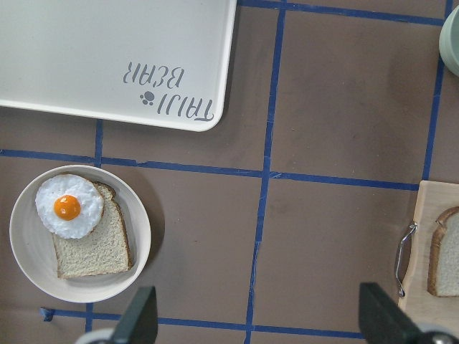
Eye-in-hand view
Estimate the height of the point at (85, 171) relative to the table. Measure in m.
0.020 m
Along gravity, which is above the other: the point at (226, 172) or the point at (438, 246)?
the point at (438, 246)
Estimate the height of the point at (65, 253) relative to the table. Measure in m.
0.020 m
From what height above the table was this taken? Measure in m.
0.485 m
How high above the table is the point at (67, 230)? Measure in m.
0.029 m
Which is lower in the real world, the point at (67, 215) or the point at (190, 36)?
the point at (190, 36)
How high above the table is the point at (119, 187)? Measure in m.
0.019 m
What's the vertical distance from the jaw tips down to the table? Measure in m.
0.332 m
